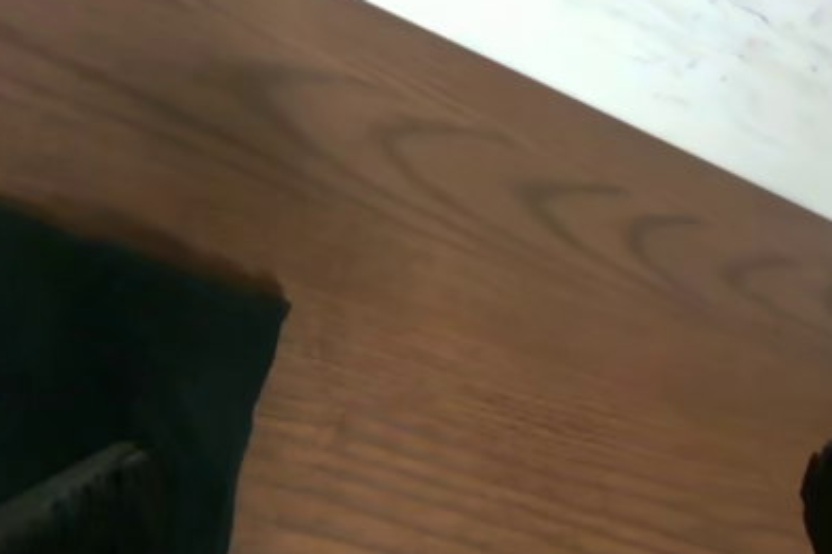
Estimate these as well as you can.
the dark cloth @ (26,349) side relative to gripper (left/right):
left
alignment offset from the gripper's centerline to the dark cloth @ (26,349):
left: 18.2cm, down: 8.8cm
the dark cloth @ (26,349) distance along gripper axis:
15.0cm
